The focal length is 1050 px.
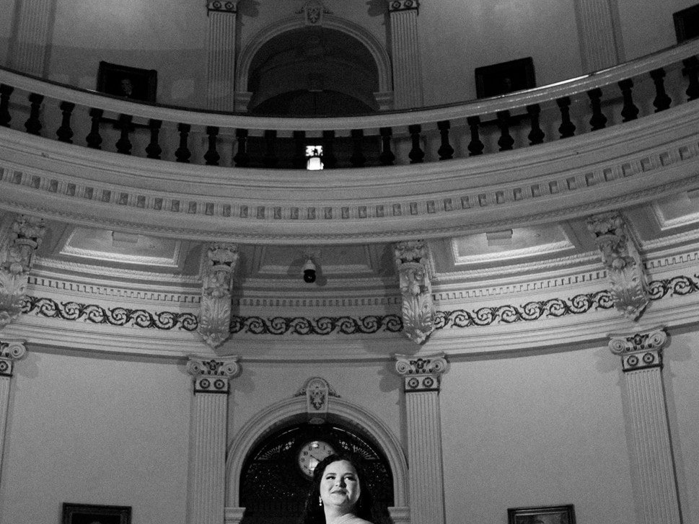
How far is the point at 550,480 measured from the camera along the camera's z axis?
12.2m

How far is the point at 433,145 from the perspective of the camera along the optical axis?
13989mm

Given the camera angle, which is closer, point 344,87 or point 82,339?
point 82,339

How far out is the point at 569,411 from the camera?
12438 millimetres

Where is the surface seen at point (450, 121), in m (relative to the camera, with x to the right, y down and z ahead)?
(1.28, -1.78, 13.59)

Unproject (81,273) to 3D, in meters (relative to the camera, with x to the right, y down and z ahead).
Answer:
(-3.32, 0.14, 12.81)

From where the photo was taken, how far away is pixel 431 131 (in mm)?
13914

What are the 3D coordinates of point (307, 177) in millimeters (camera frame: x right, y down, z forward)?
(-500, -987, 12409)

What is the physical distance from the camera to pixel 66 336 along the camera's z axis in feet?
41.0

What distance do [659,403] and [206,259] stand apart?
18.2ft

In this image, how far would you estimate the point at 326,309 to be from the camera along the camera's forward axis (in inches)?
531

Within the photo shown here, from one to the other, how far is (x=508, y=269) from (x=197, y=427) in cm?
430

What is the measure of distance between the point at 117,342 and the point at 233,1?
555 centimetres

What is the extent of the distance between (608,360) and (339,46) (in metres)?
6.50

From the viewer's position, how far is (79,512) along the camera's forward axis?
1180cm

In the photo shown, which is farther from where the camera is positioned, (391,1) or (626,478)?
(391,1)

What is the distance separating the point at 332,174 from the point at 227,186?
1245mm

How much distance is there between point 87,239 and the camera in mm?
12678

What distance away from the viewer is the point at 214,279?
41.7 feet

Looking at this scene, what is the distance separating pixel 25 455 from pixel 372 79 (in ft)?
26.1

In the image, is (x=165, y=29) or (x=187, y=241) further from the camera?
(x=165, y=29)
